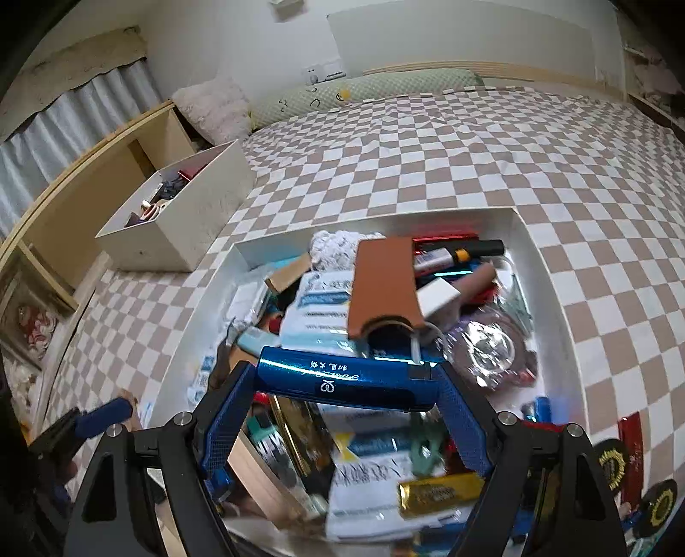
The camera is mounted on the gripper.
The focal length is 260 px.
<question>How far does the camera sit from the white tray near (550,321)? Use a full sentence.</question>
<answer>Along the camera's viewing axis, the white tray near (550,321) is 146 mm out.</answer>
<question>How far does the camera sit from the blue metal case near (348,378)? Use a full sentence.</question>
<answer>Along the camera's viewing axis, the blue metal case near (348,378) is 106 mm out.</answer>
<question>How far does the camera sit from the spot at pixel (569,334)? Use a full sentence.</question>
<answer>Along the camera's viewing axis, the spot at pixel (569,334) is 118 mm out.</answer>
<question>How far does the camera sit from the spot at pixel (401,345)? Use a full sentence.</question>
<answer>Along the camera's viewing axis, the spot at pixel (401,345) is 161 mm out.</answer>
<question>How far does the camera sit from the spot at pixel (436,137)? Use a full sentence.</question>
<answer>Along the camera's viewing axis, the spot at pixel (436,137) is 424 mm out.</answer>
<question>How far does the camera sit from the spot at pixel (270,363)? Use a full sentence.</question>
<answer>Along the camera's viewing axis, the spot at pixel (270,363) is 110 mm out.</answer>
